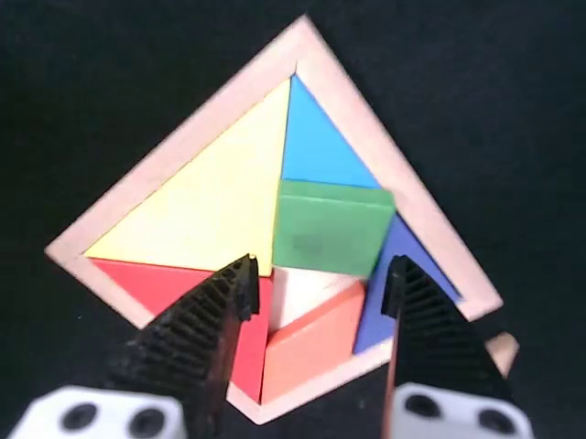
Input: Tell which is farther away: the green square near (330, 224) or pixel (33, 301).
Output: pixel (33, 301)
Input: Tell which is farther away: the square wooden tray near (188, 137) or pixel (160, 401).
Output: the square wooden tray near (188, 137)
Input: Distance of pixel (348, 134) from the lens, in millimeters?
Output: about 139 millimeters
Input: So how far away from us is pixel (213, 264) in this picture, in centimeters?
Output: about 16.1 centimeters
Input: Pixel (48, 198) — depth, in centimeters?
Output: about 15.5 centimeters
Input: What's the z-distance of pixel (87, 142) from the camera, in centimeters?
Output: about 14.5 centimeters
